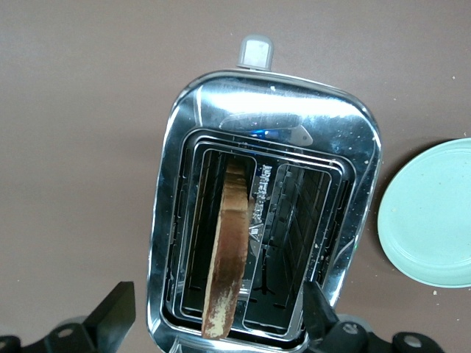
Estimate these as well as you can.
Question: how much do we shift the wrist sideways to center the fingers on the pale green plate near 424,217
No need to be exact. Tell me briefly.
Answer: From here, 26 centimetres right.

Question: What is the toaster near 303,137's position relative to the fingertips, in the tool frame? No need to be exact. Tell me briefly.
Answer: 5 centimetres right, 9 centimetres up and 3 centimetres forward, gripper frame.

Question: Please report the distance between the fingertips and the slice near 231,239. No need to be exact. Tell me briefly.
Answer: About 3 centimetres from the slice near 231,239.

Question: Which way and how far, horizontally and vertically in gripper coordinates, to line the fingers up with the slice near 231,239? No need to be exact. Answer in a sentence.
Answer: To center the slice near 231,239 on the tool axis, the gripper moves 1 centimetre right and 3 centimetres up.

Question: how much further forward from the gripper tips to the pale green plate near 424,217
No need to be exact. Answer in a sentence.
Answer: I'd say 21 centimetres.

